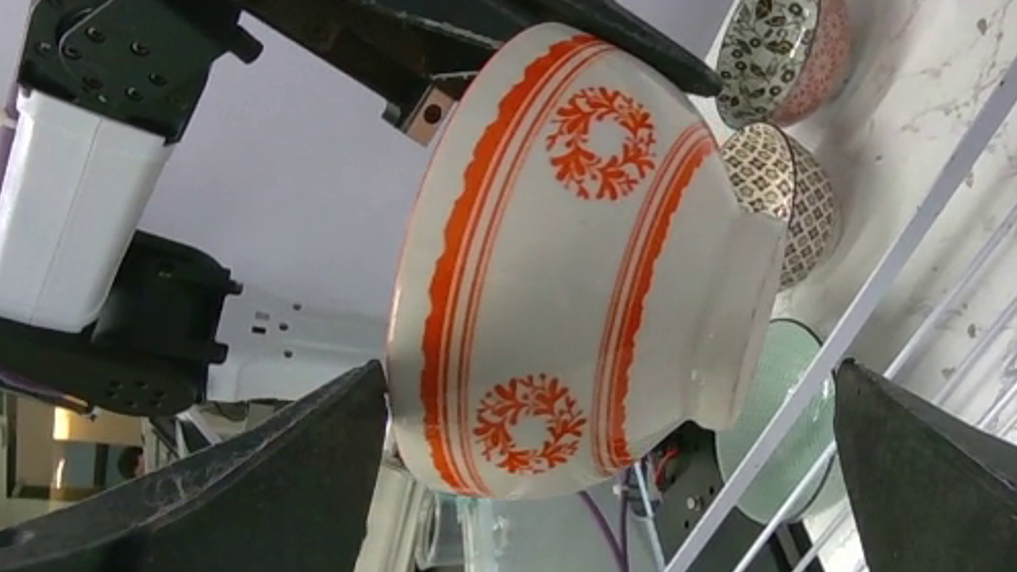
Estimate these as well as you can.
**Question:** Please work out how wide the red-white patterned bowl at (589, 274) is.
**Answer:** 7.5 cm.

